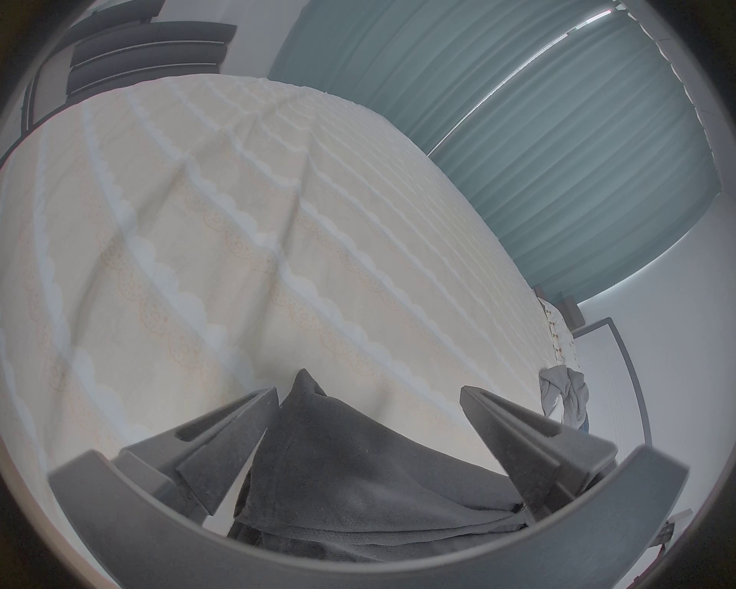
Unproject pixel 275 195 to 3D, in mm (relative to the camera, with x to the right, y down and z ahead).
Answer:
(-93, -100, 177)

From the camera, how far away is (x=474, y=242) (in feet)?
1.75

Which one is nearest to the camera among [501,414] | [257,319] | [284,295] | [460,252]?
[501,414]

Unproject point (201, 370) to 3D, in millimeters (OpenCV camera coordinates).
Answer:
(-96, 44, 90)

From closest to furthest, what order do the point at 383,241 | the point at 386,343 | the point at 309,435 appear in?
1. the point at 309,435
2. the point at 386,343
3. the point at 383,241

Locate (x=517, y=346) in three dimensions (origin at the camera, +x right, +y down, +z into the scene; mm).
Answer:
(362, 125, 401)

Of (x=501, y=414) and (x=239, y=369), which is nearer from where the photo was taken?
(x=501, y=414)

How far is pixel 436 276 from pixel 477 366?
0.480 feet

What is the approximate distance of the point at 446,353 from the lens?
0.23 m

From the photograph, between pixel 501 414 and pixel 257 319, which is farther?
pixel 257 319

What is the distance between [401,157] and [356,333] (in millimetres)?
577

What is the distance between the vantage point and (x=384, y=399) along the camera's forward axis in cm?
15.4

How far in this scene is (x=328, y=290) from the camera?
0.17m

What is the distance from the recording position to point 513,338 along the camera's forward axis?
407 millimetres

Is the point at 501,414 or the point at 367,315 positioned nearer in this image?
the point at 501,414

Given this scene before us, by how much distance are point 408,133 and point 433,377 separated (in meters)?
1.48

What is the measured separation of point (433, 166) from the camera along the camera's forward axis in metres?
0.76

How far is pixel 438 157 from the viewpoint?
1117 millimetres

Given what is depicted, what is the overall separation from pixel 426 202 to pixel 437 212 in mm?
39

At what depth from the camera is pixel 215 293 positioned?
11.2 centimetres

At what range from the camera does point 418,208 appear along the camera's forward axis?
1.243 feet

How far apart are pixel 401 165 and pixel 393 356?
49.8cm

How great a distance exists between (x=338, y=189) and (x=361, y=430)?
0.27 m
